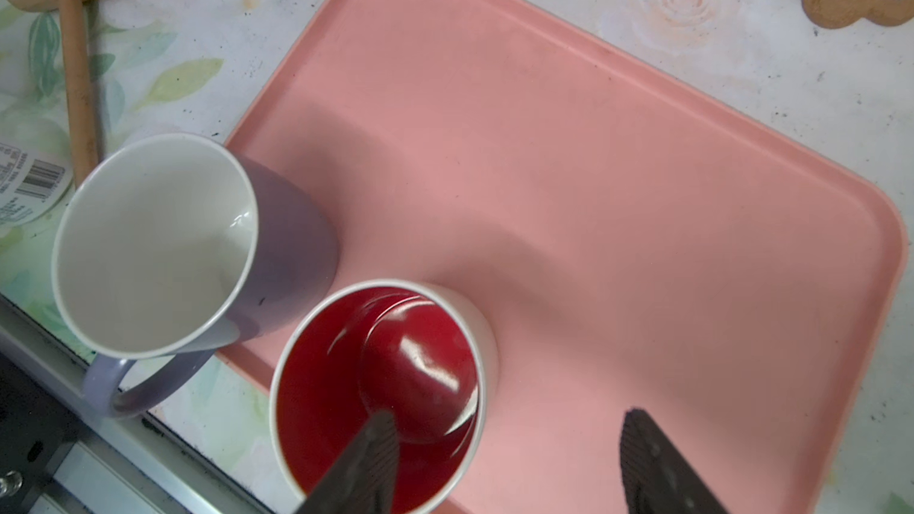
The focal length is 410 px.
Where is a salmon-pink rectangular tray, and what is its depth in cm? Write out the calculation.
Position in the image: (678, 264)
Opposite edges: (234, 132), (835, 447)
Size in pixels = √((835 - 234)² + (447 - 132)²) = 679 px
Real size ≈ 38.4 cm
Distance = focal length · real size / size in pixels = 410 · 38.4 / 679 = 23.2 cm
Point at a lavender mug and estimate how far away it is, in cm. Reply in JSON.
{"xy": [196, 252], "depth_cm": 23.3}
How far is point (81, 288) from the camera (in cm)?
17.1
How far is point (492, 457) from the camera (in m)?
0.224
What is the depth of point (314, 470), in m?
0.162
